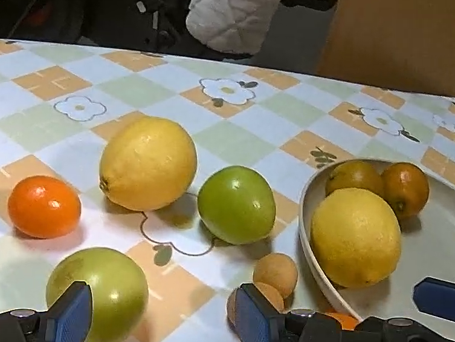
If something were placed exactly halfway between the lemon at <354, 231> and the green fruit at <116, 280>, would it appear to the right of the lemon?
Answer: no
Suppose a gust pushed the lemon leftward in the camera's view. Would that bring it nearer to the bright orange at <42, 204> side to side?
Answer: yes
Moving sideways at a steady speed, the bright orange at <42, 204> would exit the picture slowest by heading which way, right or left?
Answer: right
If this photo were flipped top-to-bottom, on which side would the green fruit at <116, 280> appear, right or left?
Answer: left
